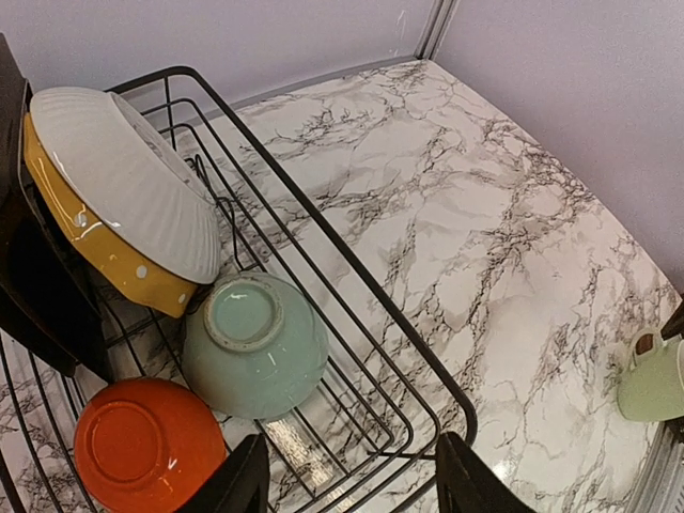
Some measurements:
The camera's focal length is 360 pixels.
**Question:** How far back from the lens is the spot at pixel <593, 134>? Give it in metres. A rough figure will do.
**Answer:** The z-distance from the camera to the spot at pixel <593, 134> is 0.51 metres.

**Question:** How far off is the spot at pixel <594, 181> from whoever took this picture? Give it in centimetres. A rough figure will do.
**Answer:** The range from the camera to the spot at pixel <594, 181> is 55 centimetres.

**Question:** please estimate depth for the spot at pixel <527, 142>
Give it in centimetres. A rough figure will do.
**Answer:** The spot at pixel <527, 142> is at a depth of 56 centimetres.

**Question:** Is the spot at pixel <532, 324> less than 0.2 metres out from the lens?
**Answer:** no

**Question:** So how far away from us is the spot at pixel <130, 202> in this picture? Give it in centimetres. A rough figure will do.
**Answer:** From the viewpoint of this photo, the spot at pixel <130, 202> is 17 centimetres away.

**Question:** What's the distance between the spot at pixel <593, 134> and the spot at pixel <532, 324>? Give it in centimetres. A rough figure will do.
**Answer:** The straight-line distance between the spot at pixel <593, 134> and the spot at pixel <532, 324> is 40 centimetres.

